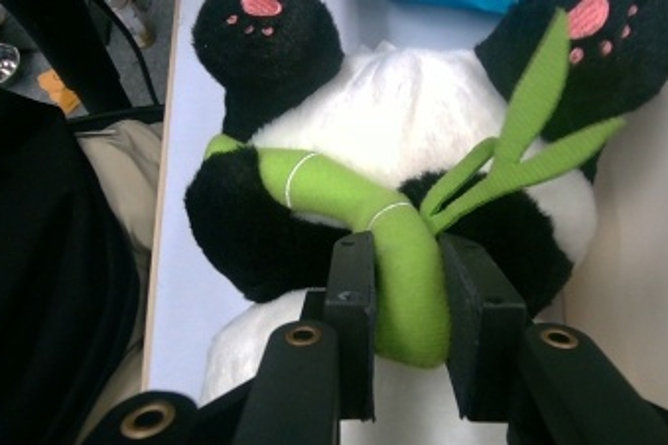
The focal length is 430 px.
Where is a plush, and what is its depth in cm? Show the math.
Location: (351, 150)
Edges: (186, 203), (594, 203)
Size in pixels = 594 - 186 = 408 px
Real size ≈ 14.1 cm
Distance = focal length · real size / size in pixels = 430 · 14.1 / 408 = 14.9 cm
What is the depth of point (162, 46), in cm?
116.3
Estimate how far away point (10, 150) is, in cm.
30.7
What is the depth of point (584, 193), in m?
0.149
